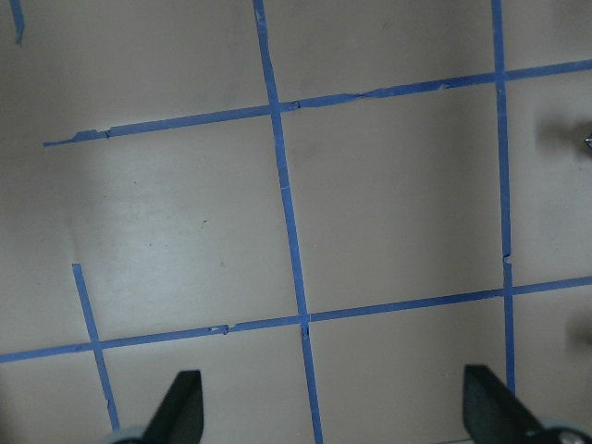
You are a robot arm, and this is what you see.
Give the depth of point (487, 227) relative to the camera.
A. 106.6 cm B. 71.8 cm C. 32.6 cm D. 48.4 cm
D
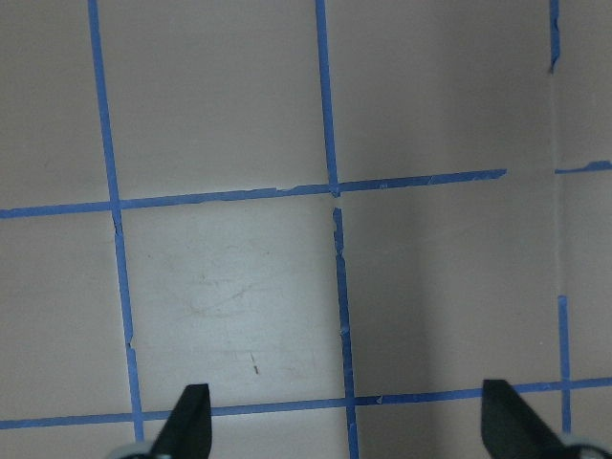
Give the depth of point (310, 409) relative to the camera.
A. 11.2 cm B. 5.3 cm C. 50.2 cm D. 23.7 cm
C
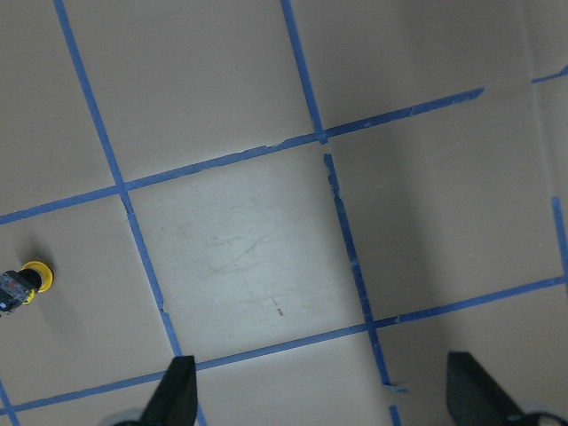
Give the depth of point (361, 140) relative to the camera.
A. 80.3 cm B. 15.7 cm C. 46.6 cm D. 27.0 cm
C
